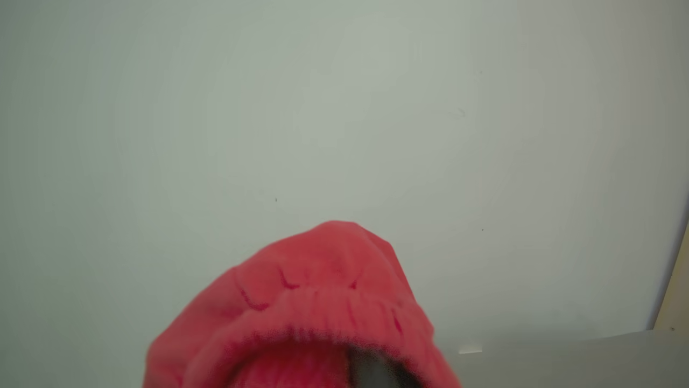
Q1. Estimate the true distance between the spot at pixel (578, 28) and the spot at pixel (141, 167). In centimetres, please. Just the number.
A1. 108.9

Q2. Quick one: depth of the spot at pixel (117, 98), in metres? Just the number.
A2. 0.516

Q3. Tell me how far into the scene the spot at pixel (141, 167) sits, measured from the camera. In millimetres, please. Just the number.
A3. 549

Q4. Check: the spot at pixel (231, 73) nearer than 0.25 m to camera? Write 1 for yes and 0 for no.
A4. 0

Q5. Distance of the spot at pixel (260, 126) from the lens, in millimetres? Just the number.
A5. 568

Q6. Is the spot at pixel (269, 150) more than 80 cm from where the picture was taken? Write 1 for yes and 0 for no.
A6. 0

